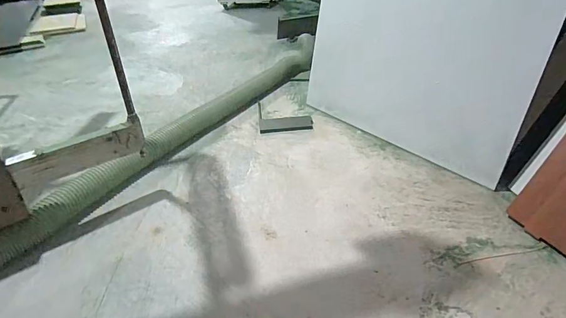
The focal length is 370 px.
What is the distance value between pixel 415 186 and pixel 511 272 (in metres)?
0.390

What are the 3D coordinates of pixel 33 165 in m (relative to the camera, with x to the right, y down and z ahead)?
(-0.694, 0.018, 1.030)

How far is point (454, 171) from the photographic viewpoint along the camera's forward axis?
1.320 meters

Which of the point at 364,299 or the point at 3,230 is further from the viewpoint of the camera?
the point at 3,230

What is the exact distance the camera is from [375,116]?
5.135 ft

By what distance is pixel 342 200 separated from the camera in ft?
3.917

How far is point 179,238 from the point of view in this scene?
1.103 meters

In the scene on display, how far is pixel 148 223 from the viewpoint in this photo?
116.9 centimetres

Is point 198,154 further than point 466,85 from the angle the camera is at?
Yes

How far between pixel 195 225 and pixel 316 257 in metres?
0.392

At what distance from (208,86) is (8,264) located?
1242 millimetres

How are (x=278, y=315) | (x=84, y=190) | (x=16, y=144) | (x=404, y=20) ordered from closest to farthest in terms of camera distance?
(x=278, y=315) → (x=84, y=190) → (x=404, y=20) → (x=16, y=144)

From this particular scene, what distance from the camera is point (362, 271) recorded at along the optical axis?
959mm

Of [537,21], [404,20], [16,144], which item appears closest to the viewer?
[537,21]

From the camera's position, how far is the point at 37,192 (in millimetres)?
1069

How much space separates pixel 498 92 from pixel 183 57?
181.6 cm

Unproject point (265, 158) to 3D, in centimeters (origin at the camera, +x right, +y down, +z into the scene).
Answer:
(-6.8, -0.4, 141.7)

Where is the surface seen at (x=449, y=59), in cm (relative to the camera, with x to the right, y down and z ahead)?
(59.1, -35.3, 131.7)

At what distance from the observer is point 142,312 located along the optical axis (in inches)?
36.01

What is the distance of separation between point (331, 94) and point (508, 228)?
2.874 feet

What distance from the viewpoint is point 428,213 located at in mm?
1142

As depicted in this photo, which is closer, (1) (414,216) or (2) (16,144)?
(1) (414,216)

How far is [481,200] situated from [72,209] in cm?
127.8
